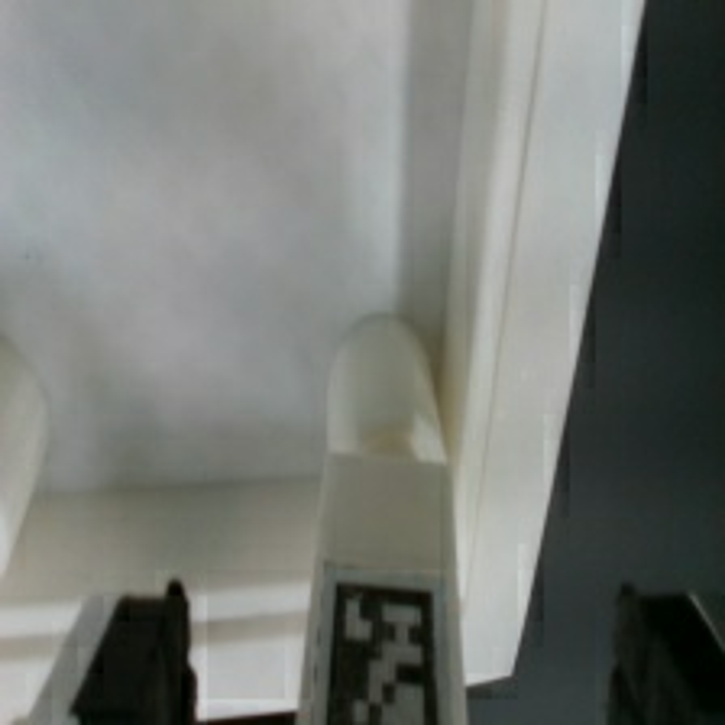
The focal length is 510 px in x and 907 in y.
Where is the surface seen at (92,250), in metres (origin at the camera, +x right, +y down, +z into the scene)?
(-0.070, -0.015, 0.131)

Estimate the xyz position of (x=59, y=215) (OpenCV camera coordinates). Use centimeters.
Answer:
(-7.8, -2.0, 12.9)

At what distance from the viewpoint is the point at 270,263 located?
163 millimetres

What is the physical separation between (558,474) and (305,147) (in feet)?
0.473

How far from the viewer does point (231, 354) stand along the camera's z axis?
173 mm

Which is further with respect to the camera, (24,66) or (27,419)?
(27,419)

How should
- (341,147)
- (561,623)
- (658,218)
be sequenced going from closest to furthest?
(341,147) < (658,218) < (561,623)

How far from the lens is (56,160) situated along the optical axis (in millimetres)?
130

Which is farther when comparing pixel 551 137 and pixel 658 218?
pixel 658 218

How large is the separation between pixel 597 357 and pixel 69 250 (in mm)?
182

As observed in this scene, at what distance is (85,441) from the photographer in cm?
17.9

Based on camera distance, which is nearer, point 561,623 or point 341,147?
point 341,147

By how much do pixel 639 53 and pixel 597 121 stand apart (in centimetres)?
4.1

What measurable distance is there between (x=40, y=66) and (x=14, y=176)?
0.022 metres

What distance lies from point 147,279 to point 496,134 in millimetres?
99

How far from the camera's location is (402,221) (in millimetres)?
161

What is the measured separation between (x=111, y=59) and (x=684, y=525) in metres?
0.268

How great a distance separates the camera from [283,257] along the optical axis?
16.2 cm

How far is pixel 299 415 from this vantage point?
0.185 metres

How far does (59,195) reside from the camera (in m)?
0.128

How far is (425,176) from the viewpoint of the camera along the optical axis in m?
0.156

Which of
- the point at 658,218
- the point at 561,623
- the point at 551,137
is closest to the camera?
the point at 551,137

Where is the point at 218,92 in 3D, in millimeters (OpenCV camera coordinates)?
(-41, -41, 141)
